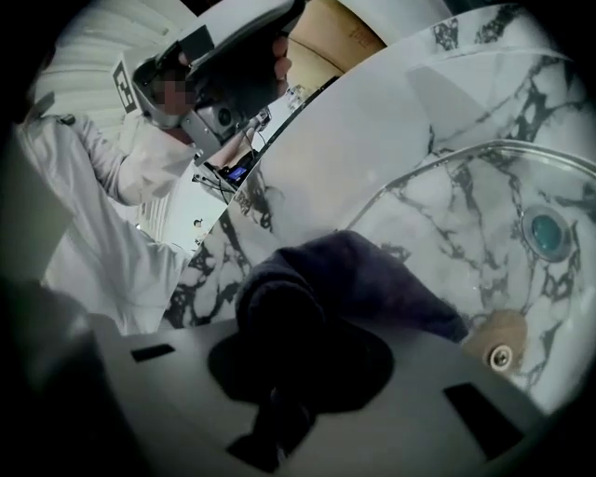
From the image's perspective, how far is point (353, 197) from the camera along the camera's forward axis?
8.17 inches

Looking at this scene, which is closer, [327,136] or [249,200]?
[327,136]

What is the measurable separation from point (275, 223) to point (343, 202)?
11.4cm

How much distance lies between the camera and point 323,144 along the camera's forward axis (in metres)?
0.163

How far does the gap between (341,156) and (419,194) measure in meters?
0.118

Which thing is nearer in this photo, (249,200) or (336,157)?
(336,157)

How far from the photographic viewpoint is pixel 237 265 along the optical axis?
148mm

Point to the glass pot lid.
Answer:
(466, 232)

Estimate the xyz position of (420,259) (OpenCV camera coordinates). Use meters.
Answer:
(0.122, 0.021, 0.119)

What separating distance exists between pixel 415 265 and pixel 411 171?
0.156m

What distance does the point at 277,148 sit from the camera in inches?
6.37

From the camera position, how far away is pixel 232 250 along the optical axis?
0.157 m

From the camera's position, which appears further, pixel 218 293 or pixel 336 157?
pixel 336 157

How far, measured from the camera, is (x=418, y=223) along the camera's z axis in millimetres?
137

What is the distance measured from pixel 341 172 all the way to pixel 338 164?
0.042 feet

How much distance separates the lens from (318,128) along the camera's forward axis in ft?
0.490

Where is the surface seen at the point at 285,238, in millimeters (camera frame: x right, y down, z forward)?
(-29, 1, 249)

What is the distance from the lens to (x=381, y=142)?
0.520 ft
